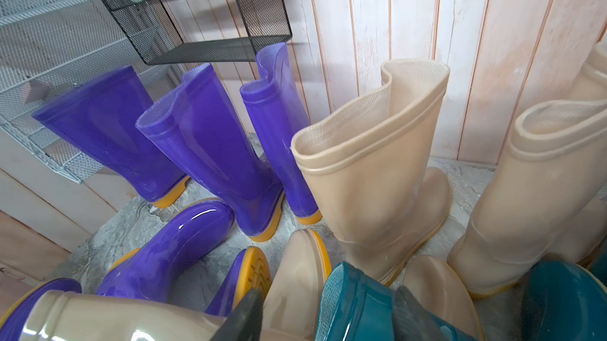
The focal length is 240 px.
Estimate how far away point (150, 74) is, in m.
0.628
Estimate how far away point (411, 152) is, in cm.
21.3
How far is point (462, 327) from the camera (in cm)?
24.6
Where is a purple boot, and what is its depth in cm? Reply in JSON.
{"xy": [191, 124], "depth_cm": 33.0}
